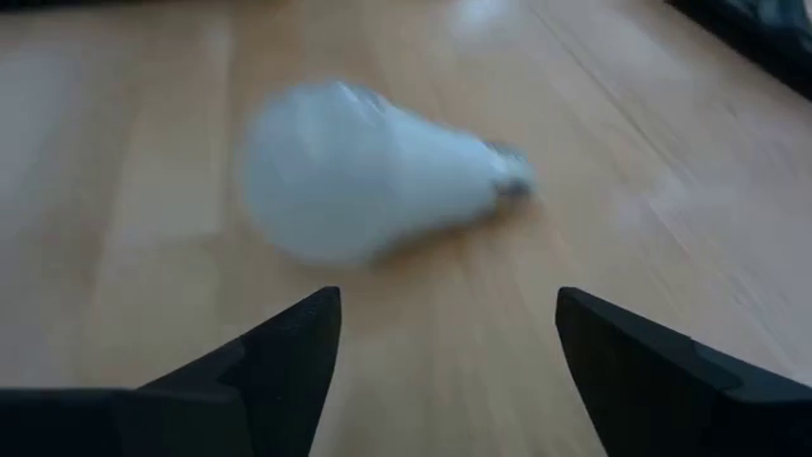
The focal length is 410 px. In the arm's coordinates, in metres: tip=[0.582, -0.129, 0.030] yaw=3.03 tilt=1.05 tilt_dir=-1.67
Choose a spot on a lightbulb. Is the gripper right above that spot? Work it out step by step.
Lightbulb: pixel (368, 165)
Where the gripper would land: (444, 344)
Gap right in the picture ≈ -0.024 m
Gap up in the picture ≈ 0.044 m
Picture right, in the arm's axes = (cos(yaw), sin(yaw)) = (cos(3.03), sin(3.03)) = (-0.994, 0.111)
Picture up, in the arm's axes = (-sin(yaw), cos(yaw)) = (-0.111, -0.994)
Move = gap right · picture right + gap up · picture up = -0.024 · (-0.994, 0.111) + 0.044 · (-0.111, -0.994) = (0.019, -0.046) m
Target = tip + move = (0.582, -0.129) + (0.019, -0.046) = (0.601, -0.175) m
Length of the move = √(0.019² + (-0.046)²) = 0.050 m
Lined up (within 0.02 m)? 0.050 ≥ 0.02, so no
